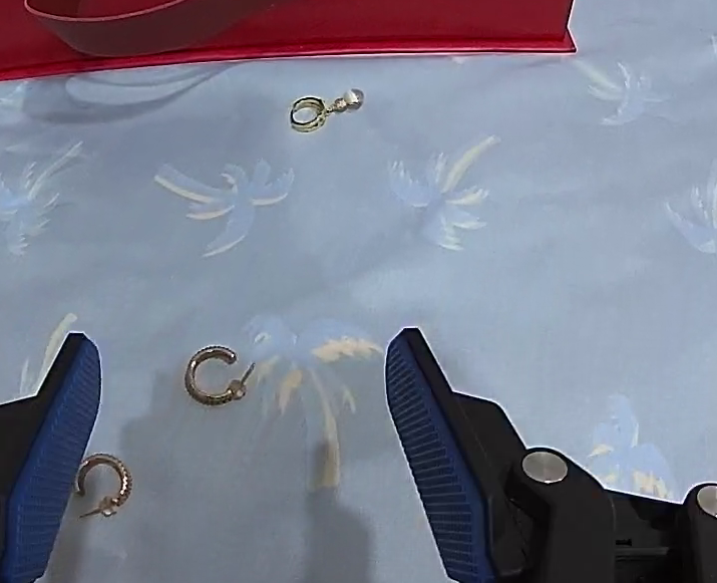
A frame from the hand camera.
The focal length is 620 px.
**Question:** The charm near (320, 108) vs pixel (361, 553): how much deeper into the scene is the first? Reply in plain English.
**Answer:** Roughly 3.0 inches.

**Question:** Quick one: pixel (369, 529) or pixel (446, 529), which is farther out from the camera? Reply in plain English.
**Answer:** I'd go with pixel (369, 529).

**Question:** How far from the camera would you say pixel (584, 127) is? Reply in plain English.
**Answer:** Its depth is about 9.2 inches.

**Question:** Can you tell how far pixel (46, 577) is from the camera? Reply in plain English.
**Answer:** Roughly 6.0 inches.

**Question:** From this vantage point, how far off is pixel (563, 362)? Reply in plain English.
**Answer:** I'd say 7.3 inches.

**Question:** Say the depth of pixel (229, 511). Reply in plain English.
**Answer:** 6.5 inches or so.

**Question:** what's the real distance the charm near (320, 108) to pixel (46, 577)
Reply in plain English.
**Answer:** I'd say 7.7 inches.

